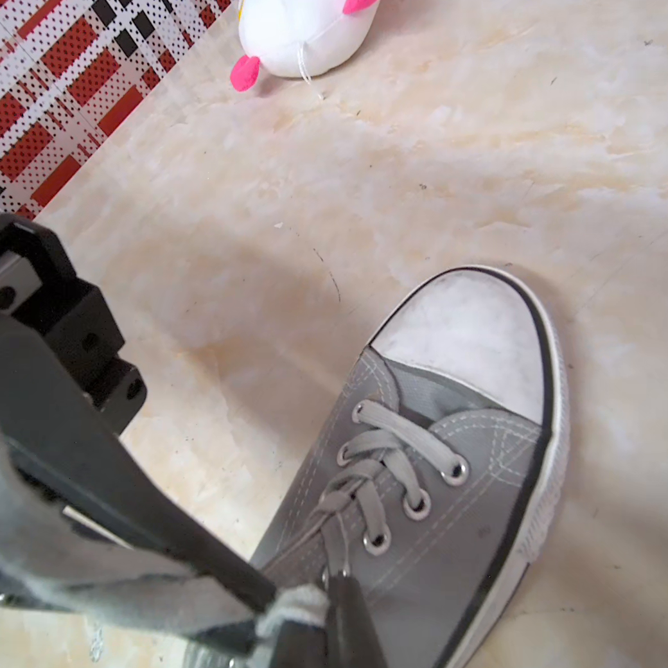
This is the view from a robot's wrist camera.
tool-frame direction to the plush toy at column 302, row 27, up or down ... up
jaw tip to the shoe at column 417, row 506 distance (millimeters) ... 57
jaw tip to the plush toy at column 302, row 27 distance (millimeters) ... 354
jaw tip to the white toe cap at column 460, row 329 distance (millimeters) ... 111
